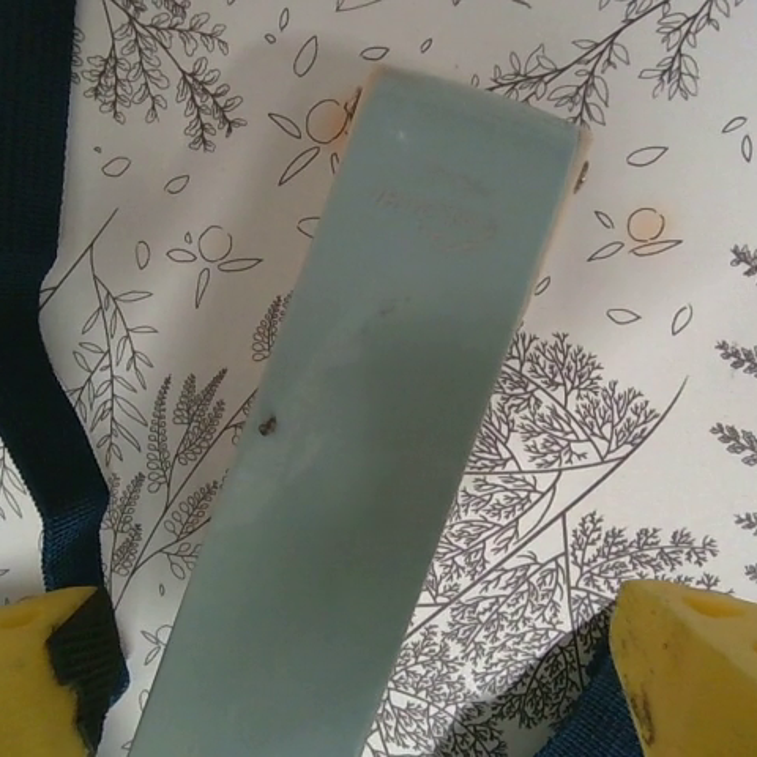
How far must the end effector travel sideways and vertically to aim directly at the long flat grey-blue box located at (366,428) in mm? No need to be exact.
1 mm right, 29 mm up.
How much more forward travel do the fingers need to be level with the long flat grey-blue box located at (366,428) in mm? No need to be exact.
Roughly 6 mm.
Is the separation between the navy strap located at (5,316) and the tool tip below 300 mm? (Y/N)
Y.
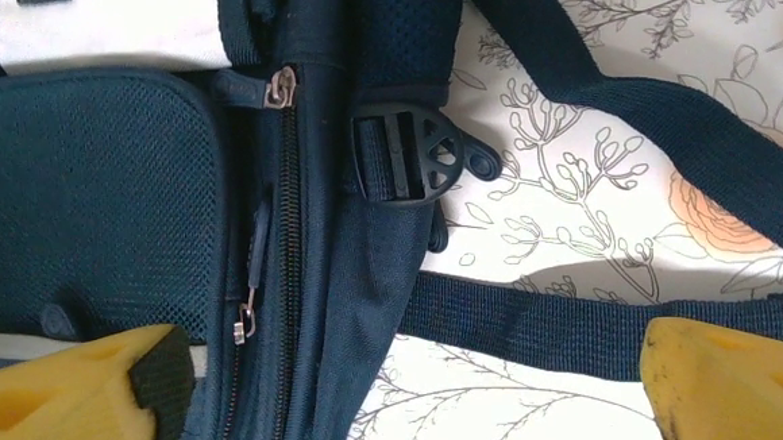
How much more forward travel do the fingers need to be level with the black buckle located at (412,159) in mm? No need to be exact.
Roughly 71 mm.
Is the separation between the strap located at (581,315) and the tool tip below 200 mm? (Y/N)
Y.
